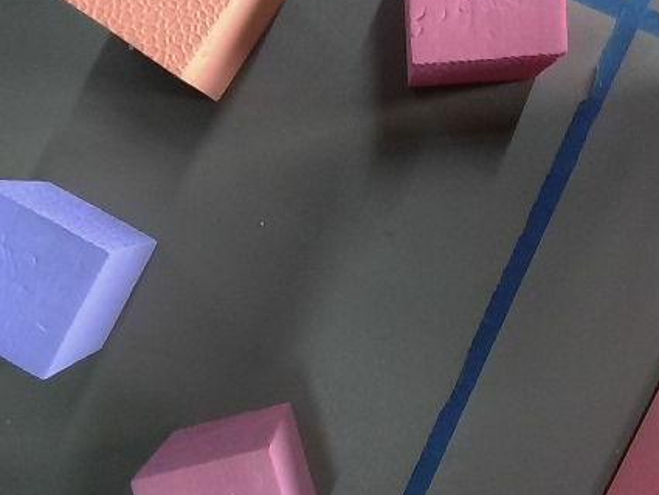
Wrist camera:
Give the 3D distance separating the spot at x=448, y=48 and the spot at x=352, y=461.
198 millimetres.
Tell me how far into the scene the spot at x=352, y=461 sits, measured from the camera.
348 millimetres.
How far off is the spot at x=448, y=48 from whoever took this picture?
276 millimetres.
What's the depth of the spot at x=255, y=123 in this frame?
341 millimetres.
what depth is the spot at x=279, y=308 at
346 millimetres.
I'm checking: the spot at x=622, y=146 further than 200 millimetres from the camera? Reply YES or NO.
YES.
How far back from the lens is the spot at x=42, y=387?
359 millimetres.
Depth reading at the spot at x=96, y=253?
293 millimetres.
